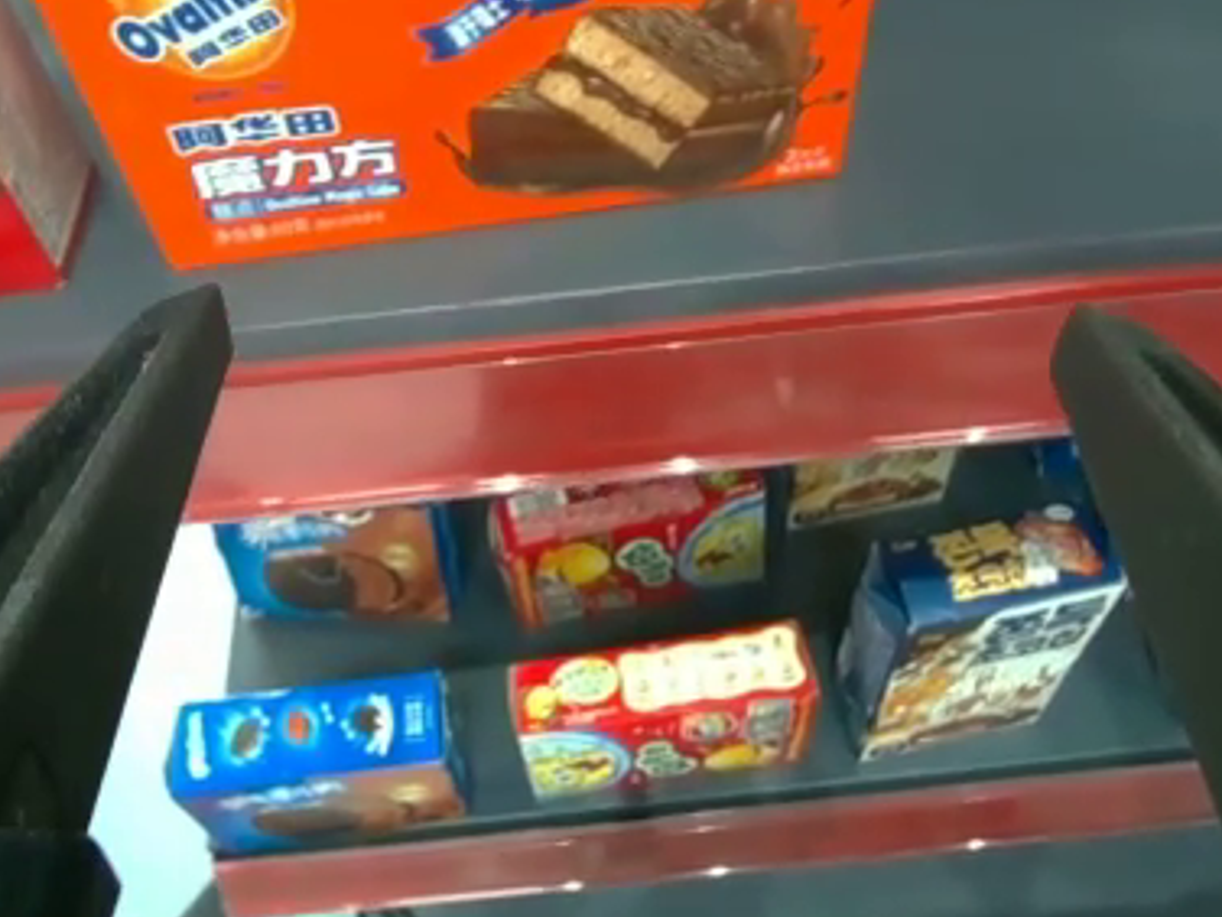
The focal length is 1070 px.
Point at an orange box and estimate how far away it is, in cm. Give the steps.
Pixel: (437, 11)
Edges: (53, 30), (866, 30)
Size in pixels = 866 − 53 = 813 px
Physical size ≈ 14.9 cm
Distance from the camera = focal length × physical size / size in pixels = 1070 × 14.9 / 813 = 19.6 cm
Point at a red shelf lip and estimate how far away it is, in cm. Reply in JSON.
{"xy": [1093, 804], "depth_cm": 49.9}
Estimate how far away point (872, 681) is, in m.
0.453
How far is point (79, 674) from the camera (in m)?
0.089
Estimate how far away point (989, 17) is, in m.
0.262
